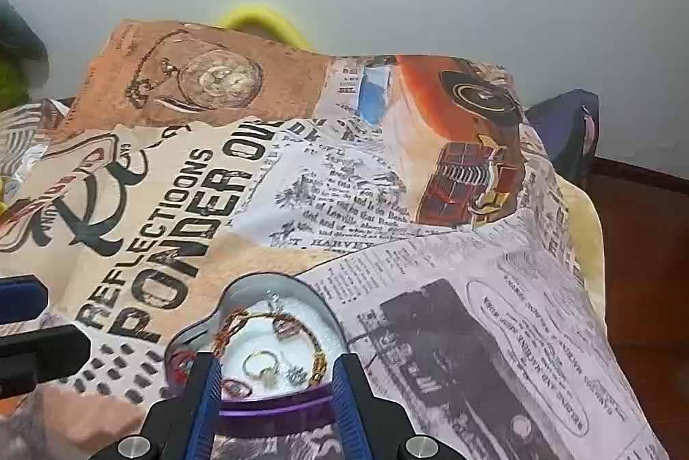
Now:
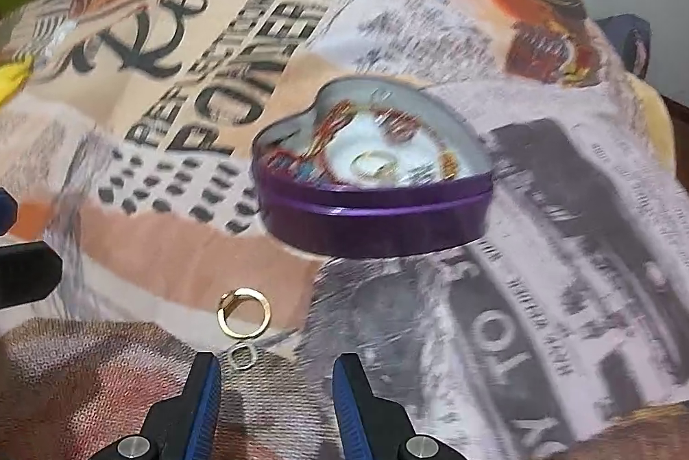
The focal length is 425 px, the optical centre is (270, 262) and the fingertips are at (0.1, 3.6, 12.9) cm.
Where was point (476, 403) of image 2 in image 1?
out of view
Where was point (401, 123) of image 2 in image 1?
[286, 324]
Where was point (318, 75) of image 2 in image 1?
[236, 254]
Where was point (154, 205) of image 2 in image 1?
[98, 388]
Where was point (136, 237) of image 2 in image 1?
[85, 416]
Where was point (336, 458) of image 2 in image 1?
out of view
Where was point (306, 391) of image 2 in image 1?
out of view
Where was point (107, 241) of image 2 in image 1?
[64, 419]
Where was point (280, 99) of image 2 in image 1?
[201, 281]
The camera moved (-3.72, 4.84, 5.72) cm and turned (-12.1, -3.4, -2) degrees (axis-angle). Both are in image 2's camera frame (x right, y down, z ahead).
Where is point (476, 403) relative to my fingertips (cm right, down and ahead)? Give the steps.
Same point in image 1: out of view, so can't triangulate
Depth ≈ 12.6 cm
Right of the camera ≈ 7.0 cm
Down from the camera ≈ 4.8 cm
Offset = (right, down, depth) - fingertips = (7.0, 4.8, 12.6) - (0.1, 3.6, 12.9) = (6.9, 1.2, -0.3) cm
If I closed now, would that point be between the fingertips? no
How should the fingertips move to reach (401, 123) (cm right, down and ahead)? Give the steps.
Same point in image 1: (286, 324)
Lens distortion: too large to triangulate
Depth ≈ 18.8 cm
Right of the camera ≈ 6.3 cm
Down from the camera ≈ -6.6 cm
Offset = (right, down, depth) - fingertips = (6.3, -6.6, 18.8) - (0.1, 3.6, 12.9) = (6.2, -10.2, 5.9) cm
If I closed now, would that point be between the fingertips? no
